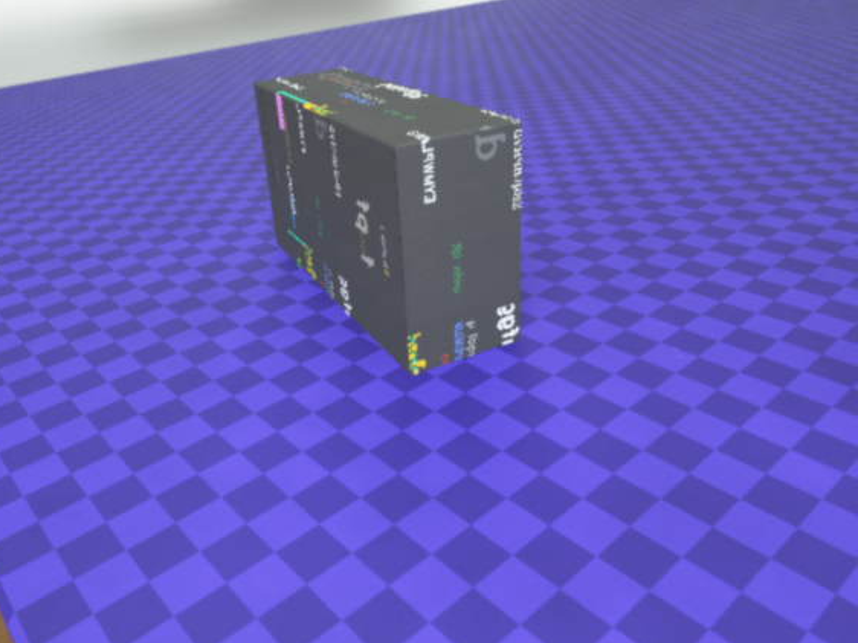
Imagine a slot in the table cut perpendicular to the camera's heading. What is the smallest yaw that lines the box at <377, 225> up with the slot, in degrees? ~61 degrees.
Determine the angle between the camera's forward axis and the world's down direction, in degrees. ~61 degrees.
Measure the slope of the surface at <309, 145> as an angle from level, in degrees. ~90 degrees.
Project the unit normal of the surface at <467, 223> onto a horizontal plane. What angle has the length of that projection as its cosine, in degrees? ~0 degrees.
